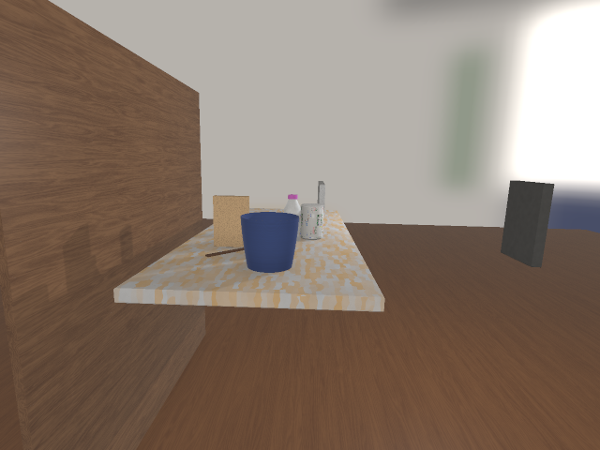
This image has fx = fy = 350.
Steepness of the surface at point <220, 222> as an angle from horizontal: 90°
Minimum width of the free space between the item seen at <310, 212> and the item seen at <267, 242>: 23.1 cm
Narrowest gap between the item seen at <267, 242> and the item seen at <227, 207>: 11.8 cm
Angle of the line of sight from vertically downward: 79°
